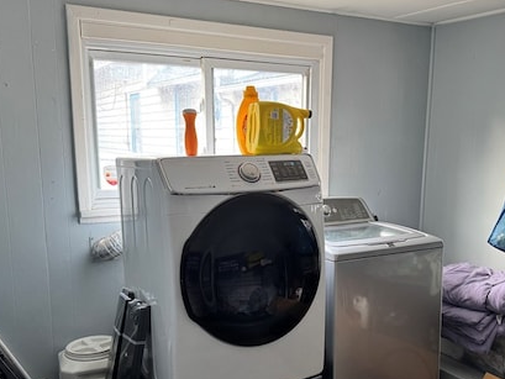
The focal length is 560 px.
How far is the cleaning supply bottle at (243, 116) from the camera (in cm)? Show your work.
Opposite edges: (251, 85), (240, 153)
True span ≈ 28.5 cm
Span in pixels = √((251 - 240)² + (153 - 85)²) = 69 px
Distance from the camera = focal length × true span / span in pixels = 560 × 28.5 / 69 = 231.3 cm
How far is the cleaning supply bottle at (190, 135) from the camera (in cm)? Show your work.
Opposite edges: (189, 108), (191, 156)
True span ≈ 19.8 cm
Span in pixels = √((191 - 189)² + (156 - 108)²) = 48 px
Distance from the camera = focal length × true span / span in pixels = 560 × 19.8 / 48 = 231.0 cm
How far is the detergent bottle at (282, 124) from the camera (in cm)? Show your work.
Opposite edges: (247, 115), (311, 115)
True span ≈ 25.8 cm
Span in pixels = 311 - 247 = 64 px
Distance from the camera = focal length × true span / span in pixels = 560 × 25.8 / 64 = 225.8 cm
